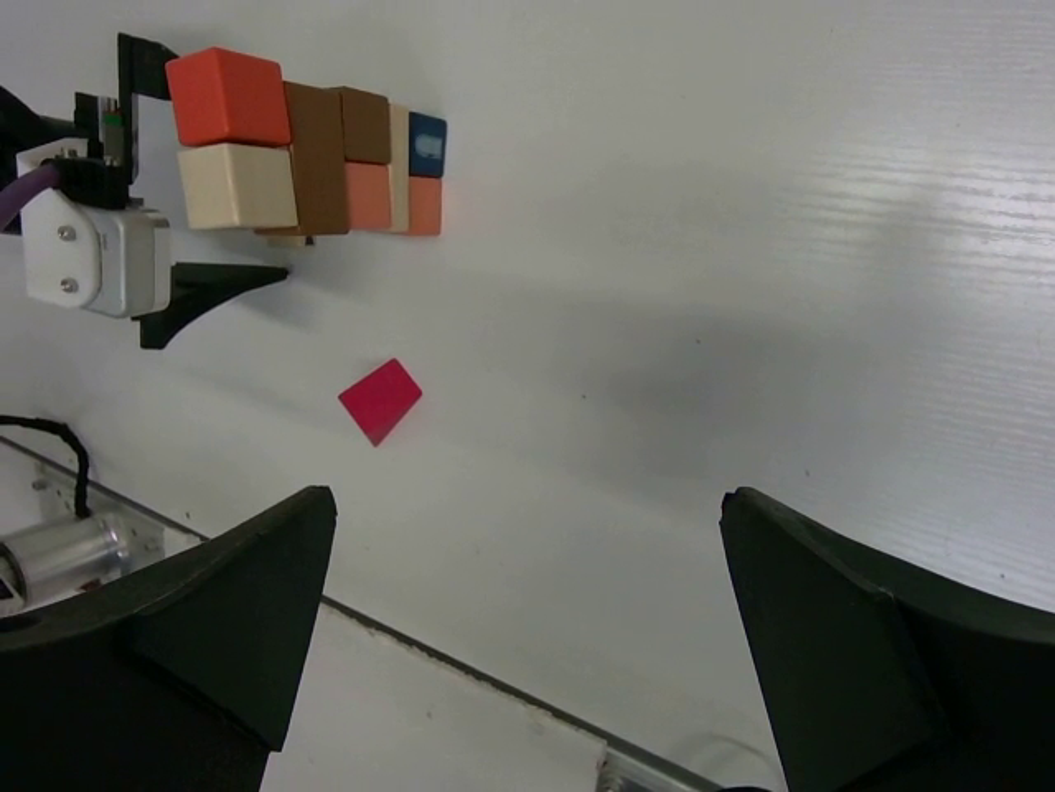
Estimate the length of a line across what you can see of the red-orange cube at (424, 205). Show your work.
True size ≈ 2.9 cm
Opposite edges: (424, 177), (424, 235)
Size in pixels = 235 − 177 = 58 px
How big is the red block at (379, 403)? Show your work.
True size ≈ 3.9 cm
Opposite edges: (357, 421), (410, 380)
Size in pixels = √((410 − 357)² + (421 − 380)²) = 67 px
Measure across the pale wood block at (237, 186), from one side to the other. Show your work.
True size ≈ 2.9 cm
Opposite edges: (236, 143), (238, 226)
Size in pixels = √((238 − 236)² + (226 − 143)²) = 83 px
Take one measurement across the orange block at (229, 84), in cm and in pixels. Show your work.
True size ≈ 3.2 cm
Opposite edges: (229, 50), (229, 141)
Size in pixels = 141 − 50 = 91 px
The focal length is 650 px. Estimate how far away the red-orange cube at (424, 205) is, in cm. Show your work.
Depth = focal length × true size / size in pixels = 650 × 2.9 / 58 = 32.5 cm
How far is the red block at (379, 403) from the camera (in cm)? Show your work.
Depth = focal length × true size / size in pixels = 650 × 3.9 / 67 = 37.8 cm
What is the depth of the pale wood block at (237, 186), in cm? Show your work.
Depth = focal length × true size / size in pixels = 650 × 2.9 / 83 = 22.7 cm
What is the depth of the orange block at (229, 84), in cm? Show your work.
Depth = focal length × true size / size in pixels = 650 × 3.2 / 91 = 22.9 cm
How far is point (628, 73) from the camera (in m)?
0.290
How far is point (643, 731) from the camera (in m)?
0.367
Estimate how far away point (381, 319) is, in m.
0.391
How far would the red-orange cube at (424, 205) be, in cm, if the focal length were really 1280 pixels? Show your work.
Depth = focal length × true size / size in pixels = 1280 × 2.9 / 58 = 64.0 cm
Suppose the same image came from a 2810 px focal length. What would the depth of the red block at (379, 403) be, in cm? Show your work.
Depth = focal length × true size / size in pixels = 2810 × 3.9 / 67 = 163.6 cm
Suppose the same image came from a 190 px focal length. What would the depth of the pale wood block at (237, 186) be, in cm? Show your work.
Depth = focal length × true size / size in pixels = 190 × 2.9 / 83 = 6.6 cm
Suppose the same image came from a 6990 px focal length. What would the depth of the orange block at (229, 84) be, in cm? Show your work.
Depth = focal length × true size / size in pixels = 6990 × 3.2 / 91 = 245.8 cm
